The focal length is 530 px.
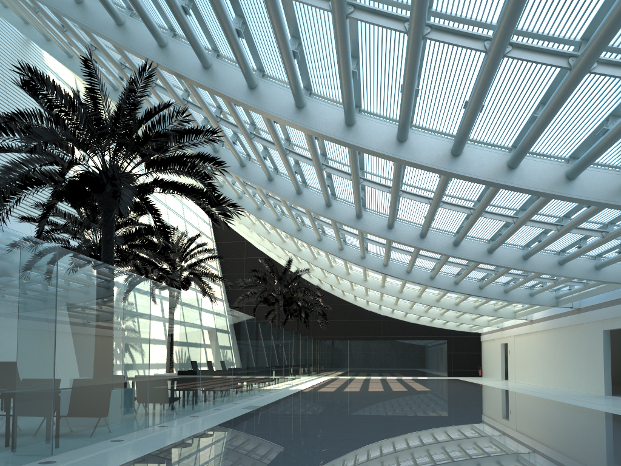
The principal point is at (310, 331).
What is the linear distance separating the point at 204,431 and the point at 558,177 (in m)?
7.40

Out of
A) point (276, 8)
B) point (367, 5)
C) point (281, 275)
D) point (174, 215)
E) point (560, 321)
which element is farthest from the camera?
point (174, 215)

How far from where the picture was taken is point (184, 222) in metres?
34.4

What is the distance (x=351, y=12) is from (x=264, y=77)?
361 cm

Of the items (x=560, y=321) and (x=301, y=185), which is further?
(x=560, y=321)

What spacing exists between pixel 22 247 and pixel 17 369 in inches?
54.7

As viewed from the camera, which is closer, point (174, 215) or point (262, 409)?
point (262, 409)

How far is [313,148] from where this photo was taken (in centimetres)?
1118

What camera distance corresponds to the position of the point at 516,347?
2931cm

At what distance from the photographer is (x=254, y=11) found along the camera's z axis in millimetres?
7724

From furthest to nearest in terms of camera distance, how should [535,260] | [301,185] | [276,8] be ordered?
[301,185]
[535,260]
[276,8]

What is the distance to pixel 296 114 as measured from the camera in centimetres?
938

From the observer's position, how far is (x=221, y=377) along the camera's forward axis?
13971 millimetres

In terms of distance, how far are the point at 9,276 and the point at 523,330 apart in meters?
26.4

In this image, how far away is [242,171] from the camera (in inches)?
621

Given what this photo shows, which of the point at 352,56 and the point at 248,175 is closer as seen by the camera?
the point at 352,56

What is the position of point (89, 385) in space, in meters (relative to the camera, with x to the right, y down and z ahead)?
(-3.12, 0.76, 7.46)

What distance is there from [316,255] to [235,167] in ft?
40.0

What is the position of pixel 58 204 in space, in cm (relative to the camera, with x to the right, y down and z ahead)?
(-928, -466, 1947)

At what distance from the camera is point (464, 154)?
9.00m

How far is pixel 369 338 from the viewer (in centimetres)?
3978

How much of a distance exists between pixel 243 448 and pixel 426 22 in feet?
19.3

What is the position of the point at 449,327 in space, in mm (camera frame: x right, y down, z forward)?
(10117, -254, 38601)
